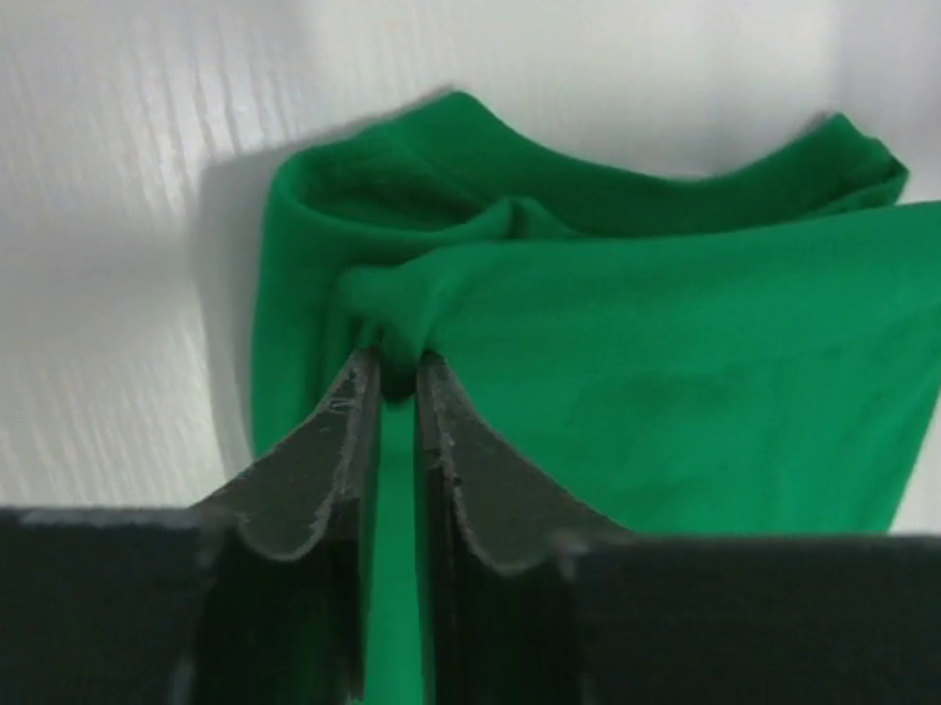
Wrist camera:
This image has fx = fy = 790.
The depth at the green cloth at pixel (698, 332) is 21.1 cm.
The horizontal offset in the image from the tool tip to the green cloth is 8.0 cm to the right.
